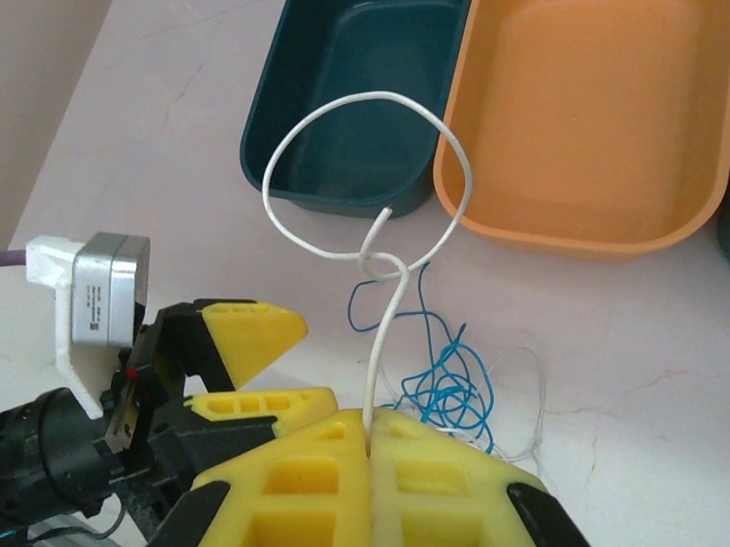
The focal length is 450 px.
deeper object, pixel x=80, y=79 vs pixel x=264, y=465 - pixel x=80, y=79
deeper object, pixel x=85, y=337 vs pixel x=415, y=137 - pixel x=415, y=137
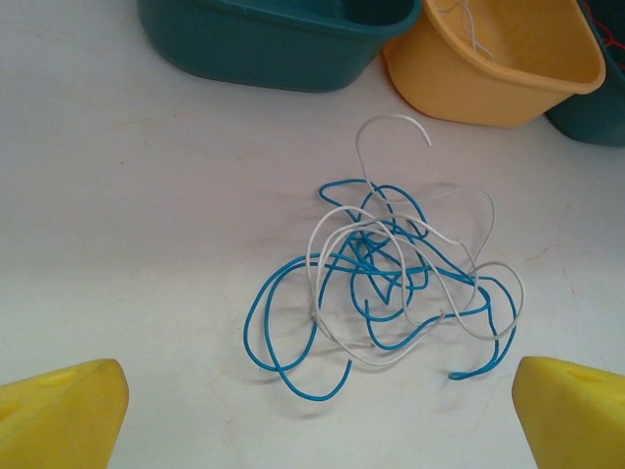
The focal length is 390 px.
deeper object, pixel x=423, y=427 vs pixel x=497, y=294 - pixel x=497, y=294
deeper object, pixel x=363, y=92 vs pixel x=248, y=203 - pixel x=363, y=92
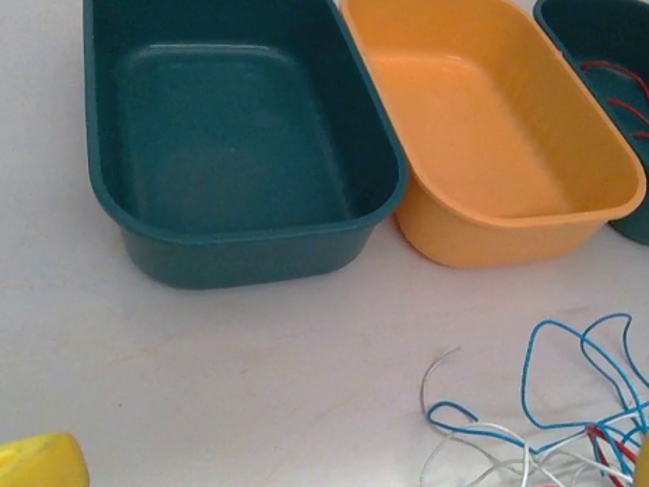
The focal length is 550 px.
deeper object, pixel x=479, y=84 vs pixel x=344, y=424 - pixel x=479, y=84
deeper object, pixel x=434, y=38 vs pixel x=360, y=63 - pixel x=434, y=38
